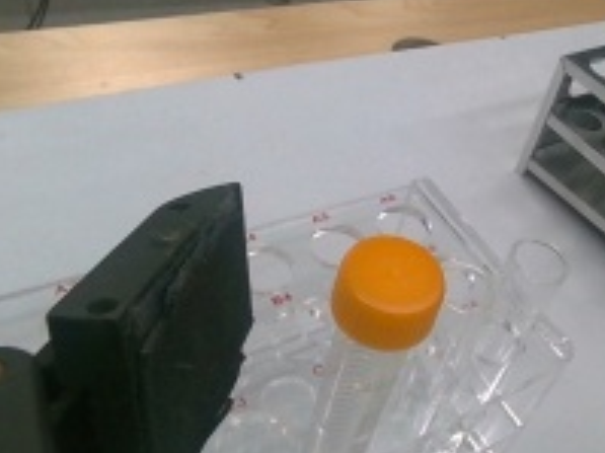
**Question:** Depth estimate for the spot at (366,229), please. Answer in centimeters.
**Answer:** approximately 20.5 centimeters

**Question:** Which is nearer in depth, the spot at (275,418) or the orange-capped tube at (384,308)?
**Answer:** the orange-capped tube at (384,308)

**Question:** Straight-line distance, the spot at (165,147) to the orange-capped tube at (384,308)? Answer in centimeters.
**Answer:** approximately 23.0 centimeters

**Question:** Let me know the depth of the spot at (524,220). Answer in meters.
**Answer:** approximately 0.321 meters

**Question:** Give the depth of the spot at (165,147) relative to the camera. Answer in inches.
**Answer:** approximately 13.0 inches

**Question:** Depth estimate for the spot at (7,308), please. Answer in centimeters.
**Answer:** approximately 17.4 centimeters

